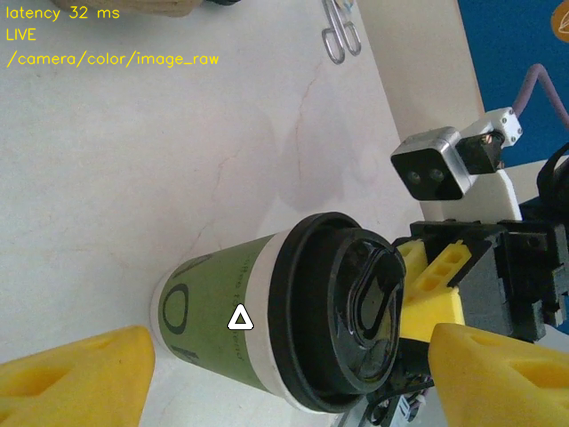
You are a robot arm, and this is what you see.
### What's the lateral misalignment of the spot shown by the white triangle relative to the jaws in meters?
0.02 metres to the left

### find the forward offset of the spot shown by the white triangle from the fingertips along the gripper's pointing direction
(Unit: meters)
about 0.04 metres

